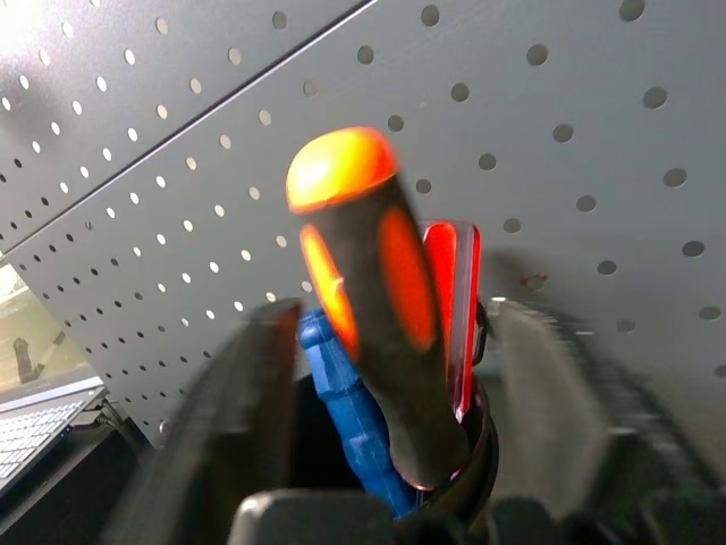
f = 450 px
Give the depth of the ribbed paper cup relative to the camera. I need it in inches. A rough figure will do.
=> Not in frame.
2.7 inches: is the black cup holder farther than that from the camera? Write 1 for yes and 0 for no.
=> 1
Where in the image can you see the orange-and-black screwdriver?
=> x=369, y=295
